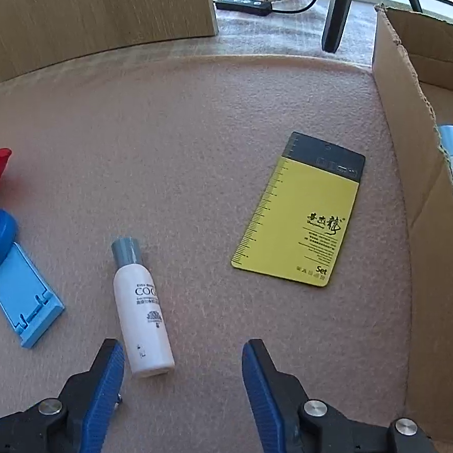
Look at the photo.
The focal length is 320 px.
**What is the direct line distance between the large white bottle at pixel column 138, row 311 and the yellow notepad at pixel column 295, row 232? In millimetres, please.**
89 millimetres.

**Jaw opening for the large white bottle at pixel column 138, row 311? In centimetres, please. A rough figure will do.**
2 centimetres.

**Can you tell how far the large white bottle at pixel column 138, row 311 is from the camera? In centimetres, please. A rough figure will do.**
15 centimetres.

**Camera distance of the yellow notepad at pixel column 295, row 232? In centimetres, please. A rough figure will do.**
16 centimetres.

